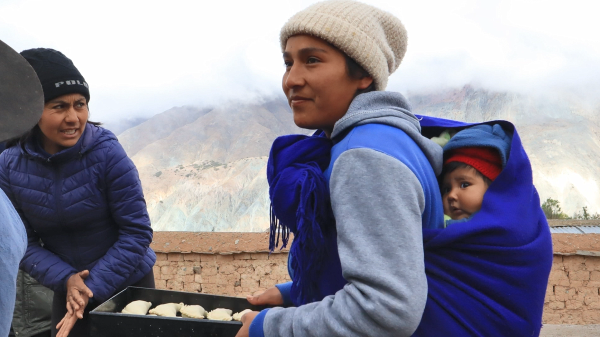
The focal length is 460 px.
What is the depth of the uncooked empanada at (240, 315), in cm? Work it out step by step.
Edge pixels: (232, 319), (252, 311)
Physical size ≈ 9.0 cm
Size in the image = √((252 − 232)² + (319 − 311)²) = 22 px
Depth = focal length × physical size / size in the image = 460 × 9.0 / 22 = 188.2 cm
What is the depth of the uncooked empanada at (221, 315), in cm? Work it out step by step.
Edge pixels: (206, 314), (232, 316)
Physical size ≈ 11.2 cm
Size in the image = √((232 − 206)² + (316 − 314)²) = 26 px
Depth = focal length × physical size / size in the image = 460 × 11.2 / 26 = 198.2 cm
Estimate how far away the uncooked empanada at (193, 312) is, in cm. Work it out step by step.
Edge pixels: (179, 311), (207, 312)
Physical size ≈ 12.7 cm
Size in the image = √((207 − 179)² + (312 − 311)²) = 28 px
Depth = focal length × physical size / size in the image = 460 × 12.7 / 28 = 208.6 cm
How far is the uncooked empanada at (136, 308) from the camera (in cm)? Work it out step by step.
Edge pixels: (121, 312), (151, 303)
Physical size ≈ 14.3 cm
Size in the image = √((151 − 121)² + (312 − 303)²) = 31 px
Depth = focal length × physical size / size in the image = 460 × 14.3 / 31 = 212.2 cm
